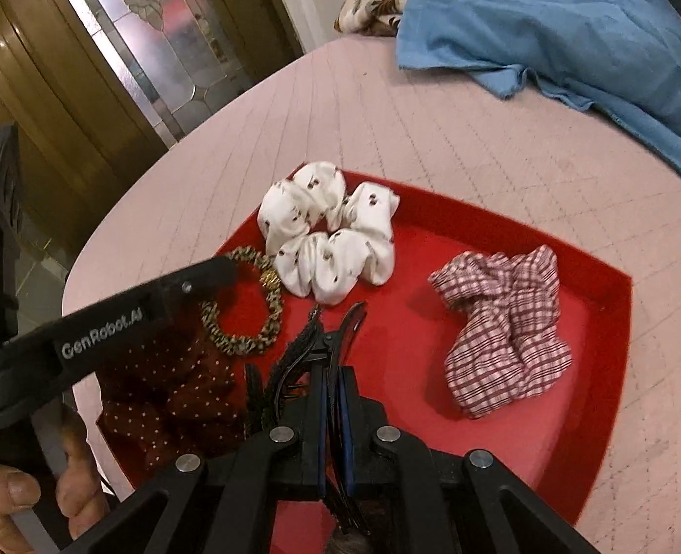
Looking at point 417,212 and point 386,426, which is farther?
point 417,212

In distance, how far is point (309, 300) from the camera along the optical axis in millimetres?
182

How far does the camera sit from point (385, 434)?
7.3 centimetres

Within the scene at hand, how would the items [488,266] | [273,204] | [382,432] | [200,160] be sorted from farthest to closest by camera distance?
[200,160] → [273,204] → [488,266] → [382,432]

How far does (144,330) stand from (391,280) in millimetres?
138

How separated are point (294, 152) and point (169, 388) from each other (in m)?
0.256

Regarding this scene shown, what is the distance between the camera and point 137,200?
36.8 cm

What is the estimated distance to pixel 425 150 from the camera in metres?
0.250

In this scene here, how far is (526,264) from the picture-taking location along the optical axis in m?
0.130

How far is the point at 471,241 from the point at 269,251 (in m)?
0.127

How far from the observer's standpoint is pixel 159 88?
23.85 inches

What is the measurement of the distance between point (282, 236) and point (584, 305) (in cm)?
19.2

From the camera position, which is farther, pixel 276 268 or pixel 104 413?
pixel 276 268

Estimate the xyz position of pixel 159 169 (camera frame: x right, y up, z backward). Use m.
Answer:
(-0.291, 0.180, -0.404)

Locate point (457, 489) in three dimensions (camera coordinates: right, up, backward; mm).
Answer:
(31, -53, -59)

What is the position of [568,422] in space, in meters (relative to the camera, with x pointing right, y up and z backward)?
(0.119, -0.072, -0.108)

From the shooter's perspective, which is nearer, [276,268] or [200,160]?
[276,268]

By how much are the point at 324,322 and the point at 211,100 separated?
2.947 feet

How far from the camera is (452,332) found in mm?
152

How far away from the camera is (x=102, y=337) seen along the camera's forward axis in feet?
0.203

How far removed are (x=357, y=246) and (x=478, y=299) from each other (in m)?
0.069

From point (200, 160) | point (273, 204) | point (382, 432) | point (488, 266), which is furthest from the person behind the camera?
point (200, 160)

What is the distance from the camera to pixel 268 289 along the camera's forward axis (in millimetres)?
183
